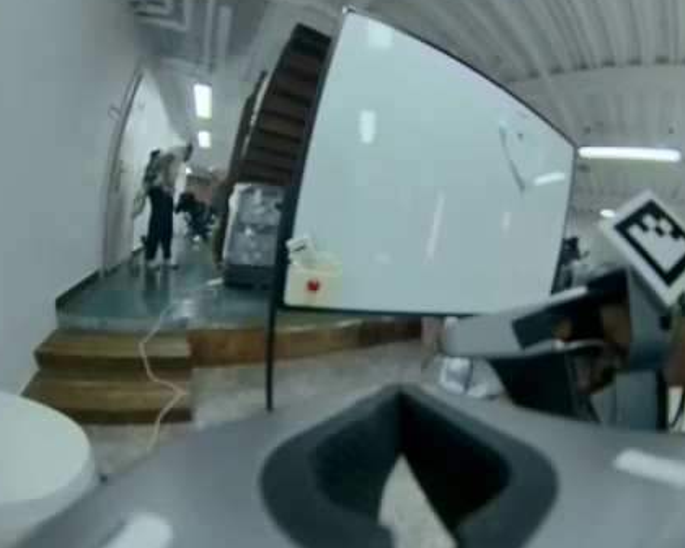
[request] The spot at pixel <578, 69> further away than the whiteboard at <428, 188>? Format: JSON
[reply] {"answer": true}
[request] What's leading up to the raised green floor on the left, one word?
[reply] Steps
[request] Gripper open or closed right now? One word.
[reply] Open
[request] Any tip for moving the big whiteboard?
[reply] Hold it by the frame and move it slowly so it doesn't tip.
